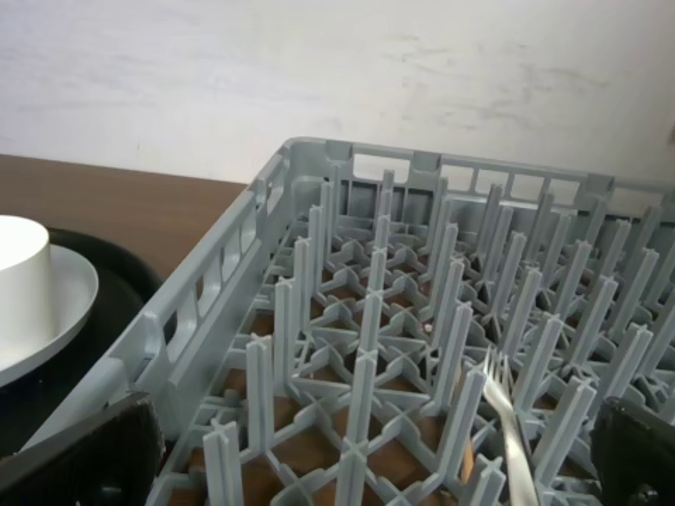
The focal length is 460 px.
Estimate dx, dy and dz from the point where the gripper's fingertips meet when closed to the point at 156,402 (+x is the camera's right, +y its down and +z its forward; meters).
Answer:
(-0.097, 0.040, 0.140)

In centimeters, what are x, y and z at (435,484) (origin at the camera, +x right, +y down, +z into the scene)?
(5.4, 12.6, 24.5)

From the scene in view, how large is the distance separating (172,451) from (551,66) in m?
0.538

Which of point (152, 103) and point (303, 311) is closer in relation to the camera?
point (303, 311)

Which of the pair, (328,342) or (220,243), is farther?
(328,342)

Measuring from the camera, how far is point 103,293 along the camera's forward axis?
0.398 m

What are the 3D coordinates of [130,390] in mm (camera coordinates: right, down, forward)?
(-90, 60, 207)

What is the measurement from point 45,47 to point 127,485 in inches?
26.08

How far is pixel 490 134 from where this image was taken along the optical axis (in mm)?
560

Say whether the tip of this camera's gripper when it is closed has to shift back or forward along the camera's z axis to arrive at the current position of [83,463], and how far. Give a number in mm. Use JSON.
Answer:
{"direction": "back", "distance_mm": 20}

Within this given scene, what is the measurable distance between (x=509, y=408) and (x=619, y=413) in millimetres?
218

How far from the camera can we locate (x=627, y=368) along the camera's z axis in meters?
0.291

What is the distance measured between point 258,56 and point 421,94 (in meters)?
0.202

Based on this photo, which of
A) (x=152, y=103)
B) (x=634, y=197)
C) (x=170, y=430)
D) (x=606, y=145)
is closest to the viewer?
(x=170, y=430)

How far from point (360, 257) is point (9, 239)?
27.1cm

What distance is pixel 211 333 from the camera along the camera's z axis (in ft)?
0.943

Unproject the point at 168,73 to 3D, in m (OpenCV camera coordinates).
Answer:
(-0.208, -0.223, 0.582)

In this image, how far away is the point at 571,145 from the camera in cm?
55.1

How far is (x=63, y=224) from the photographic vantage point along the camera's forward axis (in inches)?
19.97

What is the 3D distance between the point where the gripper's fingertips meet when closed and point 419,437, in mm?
191

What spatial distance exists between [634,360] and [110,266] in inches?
16.55

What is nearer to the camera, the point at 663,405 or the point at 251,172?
the point at 663,405

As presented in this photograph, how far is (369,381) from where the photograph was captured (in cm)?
29.0

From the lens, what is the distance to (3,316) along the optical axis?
0.279 metres

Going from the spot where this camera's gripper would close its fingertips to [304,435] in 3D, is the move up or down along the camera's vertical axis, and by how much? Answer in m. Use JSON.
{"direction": "down", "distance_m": 0.074}

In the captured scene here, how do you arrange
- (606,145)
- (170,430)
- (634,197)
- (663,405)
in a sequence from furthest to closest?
(606,145) → (634,197) → (663,405) → (170,430)

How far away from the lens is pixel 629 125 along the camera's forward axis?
0.529 m
